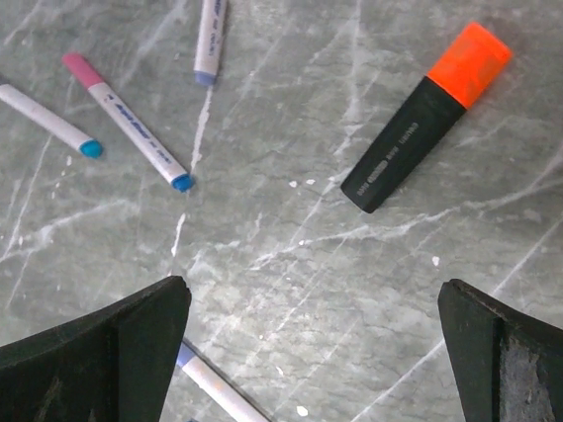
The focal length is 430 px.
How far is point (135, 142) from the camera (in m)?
0.272
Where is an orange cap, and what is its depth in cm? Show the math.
Position in the image: (474, 59)
Edge pixels: (447, 92), (493, 36)
Apparent size = sqrt((493 - 447)**2 + (92 - 36)**2) = 72 px
Real size ~ 3.2 cm
Depth = focal length * real size / apparent size = 430 * 3.2 / 72 = 19.1 cm
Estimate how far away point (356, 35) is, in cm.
23.3
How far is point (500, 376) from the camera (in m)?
0.097
